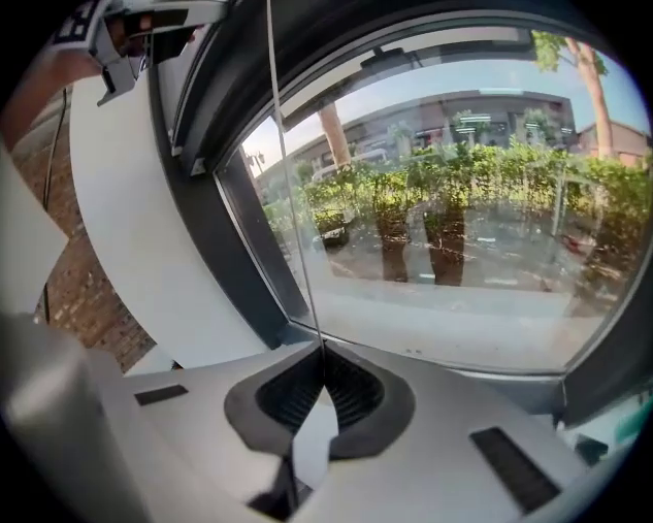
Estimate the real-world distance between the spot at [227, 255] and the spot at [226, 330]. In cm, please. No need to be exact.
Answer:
24cm
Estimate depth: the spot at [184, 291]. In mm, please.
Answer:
337mm
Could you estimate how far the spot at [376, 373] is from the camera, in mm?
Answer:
63mm
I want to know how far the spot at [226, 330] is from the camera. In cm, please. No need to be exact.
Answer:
43cm
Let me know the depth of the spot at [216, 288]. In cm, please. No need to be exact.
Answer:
40cm
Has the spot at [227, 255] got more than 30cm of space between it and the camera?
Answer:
yes
